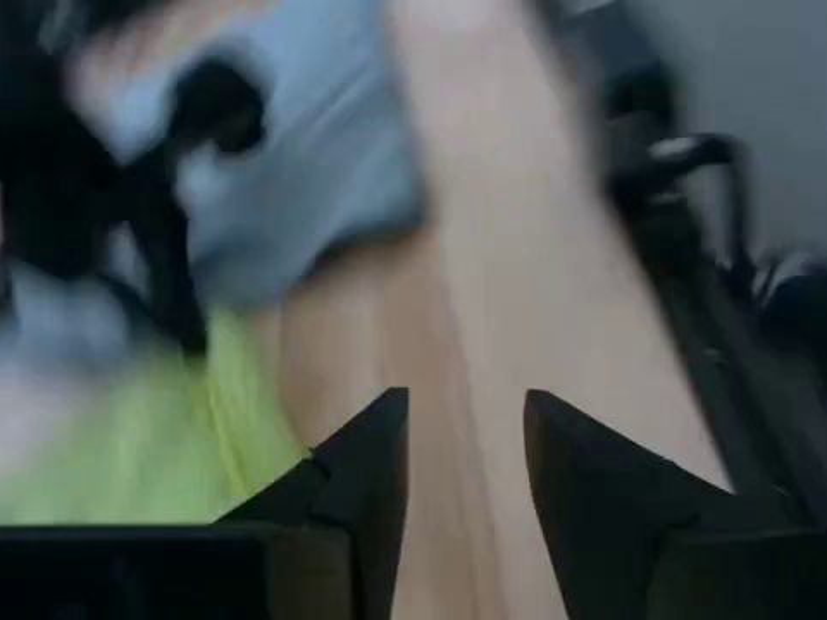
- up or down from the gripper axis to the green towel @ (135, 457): down
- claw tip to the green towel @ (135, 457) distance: 0.18 m
